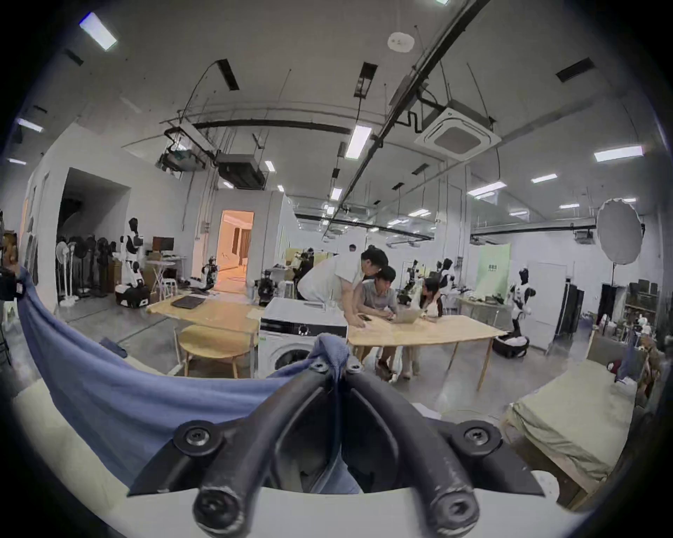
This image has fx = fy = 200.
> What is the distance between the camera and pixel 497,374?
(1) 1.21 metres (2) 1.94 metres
2
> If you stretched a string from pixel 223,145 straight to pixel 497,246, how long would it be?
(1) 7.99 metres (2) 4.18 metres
1
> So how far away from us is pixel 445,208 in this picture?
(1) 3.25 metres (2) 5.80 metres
2
